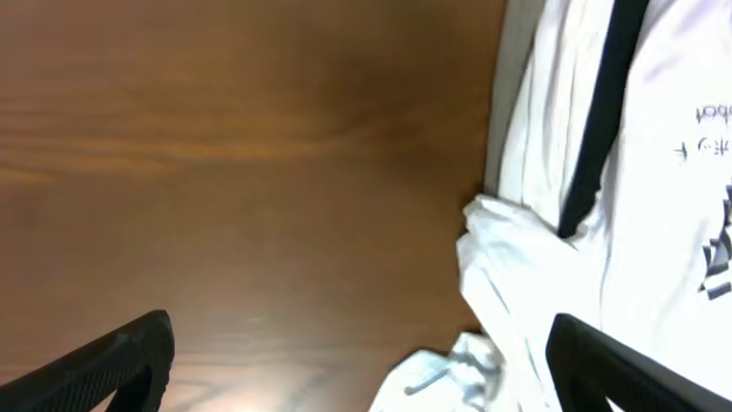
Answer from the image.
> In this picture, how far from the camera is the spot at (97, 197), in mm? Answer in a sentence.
Its depth is about 309 millimetres.
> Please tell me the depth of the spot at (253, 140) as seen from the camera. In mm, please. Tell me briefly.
327 millimetres, roughly.
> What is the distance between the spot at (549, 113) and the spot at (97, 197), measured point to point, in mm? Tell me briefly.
Roughly 387 millimetres.
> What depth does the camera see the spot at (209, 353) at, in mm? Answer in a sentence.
The depth is 302 millimetres.
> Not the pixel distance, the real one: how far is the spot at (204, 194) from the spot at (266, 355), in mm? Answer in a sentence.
That's roughly 142 millimetres.
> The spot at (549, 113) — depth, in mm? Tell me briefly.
327 millimetres, roughly.
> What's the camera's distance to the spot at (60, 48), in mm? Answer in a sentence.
That's 322 millimetres.
